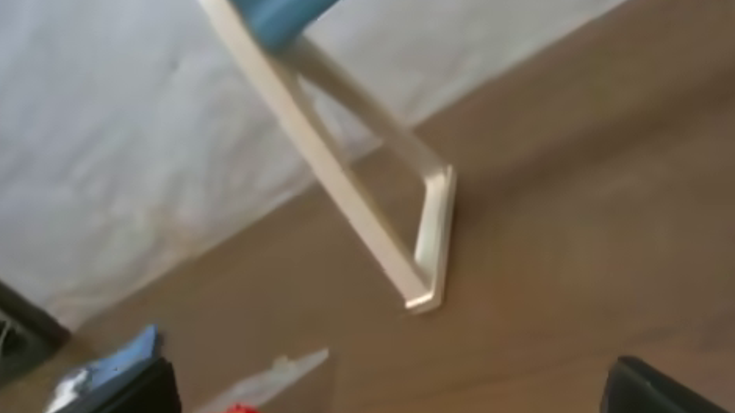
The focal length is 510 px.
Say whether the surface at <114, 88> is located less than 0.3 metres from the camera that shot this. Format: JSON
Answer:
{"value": false}
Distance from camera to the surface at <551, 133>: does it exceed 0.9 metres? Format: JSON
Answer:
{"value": false}
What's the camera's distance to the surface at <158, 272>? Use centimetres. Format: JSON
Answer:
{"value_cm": 96.4}
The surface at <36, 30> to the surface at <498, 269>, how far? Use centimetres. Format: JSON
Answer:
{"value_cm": 70.6}
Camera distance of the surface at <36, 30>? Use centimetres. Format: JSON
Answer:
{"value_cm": 71.4}
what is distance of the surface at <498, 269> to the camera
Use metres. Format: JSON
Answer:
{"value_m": 0.370}
